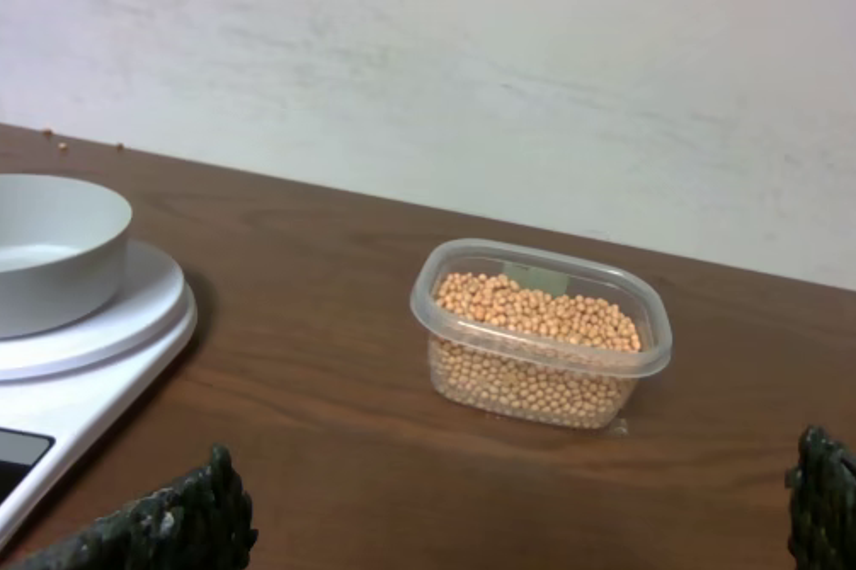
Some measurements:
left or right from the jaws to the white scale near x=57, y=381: left
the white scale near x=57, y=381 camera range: 27.8 centimetres
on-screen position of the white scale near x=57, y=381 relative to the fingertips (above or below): above
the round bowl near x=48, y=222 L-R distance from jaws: left 28.2 centimetres
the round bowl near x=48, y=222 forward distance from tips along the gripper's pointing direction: 25.1 centimetres
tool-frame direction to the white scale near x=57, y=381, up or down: down
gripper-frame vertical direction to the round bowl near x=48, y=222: down
